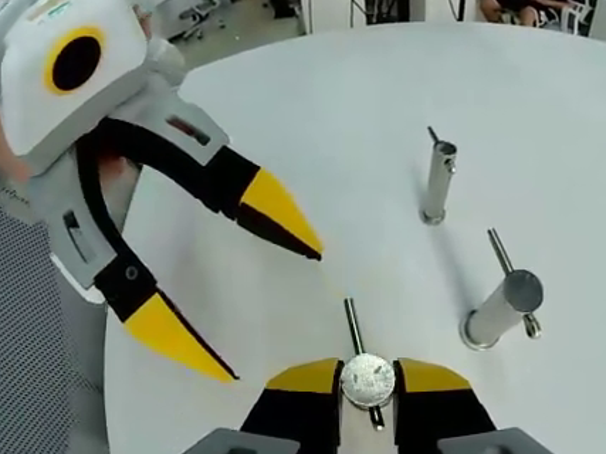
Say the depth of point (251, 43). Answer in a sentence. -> Looking through the camera, point (251, 43) is about 2497 mm away.
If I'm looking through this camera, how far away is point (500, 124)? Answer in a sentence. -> Judging by eye, point (500, 124) is 232 mm from the camera.
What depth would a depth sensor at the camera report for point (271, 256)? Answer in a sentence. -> The range from the camera to point (271, 256) is 204 mm.
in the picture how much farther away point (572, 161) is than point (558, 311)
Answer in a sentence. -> Point (572, 161) is farther from the camera than point (558, 311) by 58 mm.
